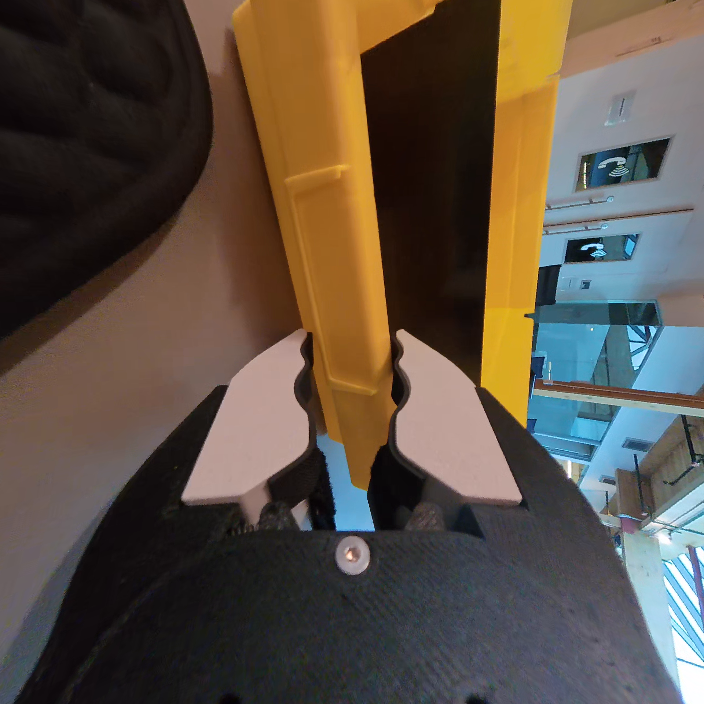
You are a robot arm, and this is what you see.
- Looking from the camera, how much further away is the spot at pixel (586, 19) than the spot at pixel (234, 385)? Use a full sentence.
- With the spot at pixel (234, 385) set to zero depth, the spot at pixel (586, 19) sits at 3.843m.
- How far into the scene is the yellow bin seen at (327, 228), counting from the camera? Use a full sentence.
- From where the picture was taken, the yellow bin seen at (327, 228) is about 0.100m away.
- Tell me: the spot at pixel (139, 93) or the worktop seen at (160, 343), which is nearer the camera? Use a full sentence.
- Weighing the spot at pixel (139, 93) against the worktop seen at (160, 343) for camera distance, the nearer is the spot at pixel (139, 93).
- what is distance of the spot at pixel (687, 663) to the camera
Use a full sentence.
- The distance from the camera to the spot at pixel (687, 663) is 4.660m.
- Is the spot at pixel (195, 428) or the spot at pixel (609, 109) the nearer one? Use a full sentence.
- Weighing the spot at pixel (195, 428) against the spot at pixel (609, 109) for camera distance, the nearer is the spot at pixel (195, 428).
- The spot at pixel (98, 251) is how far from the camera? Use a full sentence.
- Seen from the camera, the spot at pixel (98, 251) lies at a depth of 0.064m.
